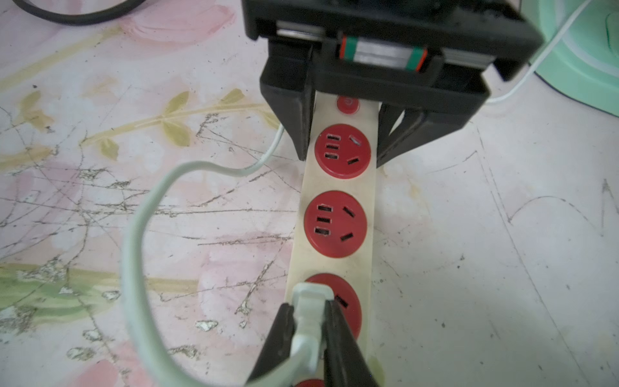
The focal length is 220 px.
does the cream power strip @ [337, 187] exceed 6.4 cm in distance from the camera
yes
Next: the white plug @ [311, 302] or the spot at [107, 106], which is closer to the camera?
The nearer one is the white plug @ [311, 302].
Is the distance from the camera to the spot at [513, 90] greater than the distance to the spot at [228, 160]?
yes
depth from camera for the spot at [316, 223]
It's roughly 12.7 cm from the lens.
